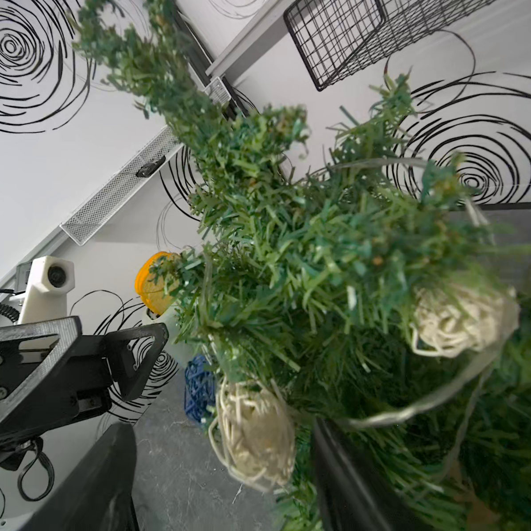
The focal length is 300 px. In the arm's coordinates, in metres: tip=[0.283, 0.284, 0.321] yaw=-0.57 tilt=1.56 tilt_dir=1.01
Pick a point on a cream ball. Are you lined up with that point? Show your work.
Cream ball: pixel (253, 436)
Where the gripper would land if lowered straight down: (233, 443)
Error right in the image ≈ 0.006 m
Error up in the image ≈ 0.002 m
Image right, in the arm's axes = (cos(yaw), sin(yaw)) = (cos(-0.57), sin(-0.57)) = (0.842, -0.540)
Image up, in the arm's axes = (-sin(yaw), cos(yaw)) = (0.540, 0.842)
Move = error right × image right + error up × image up = 0.006 × (0.842, -0.540) + 0.002 × (0.540, 0.842) = (0.006, -0.002) m
Goal = tip + move = (0.283, 0.284) + (0.006, -0.002) = (0.289, 0.282) m
Distance to move = √(0.006² + (-0.002)²) = 0.006 m
Lined up (within 0.02 m)? 0.006 < 0.02, so yes
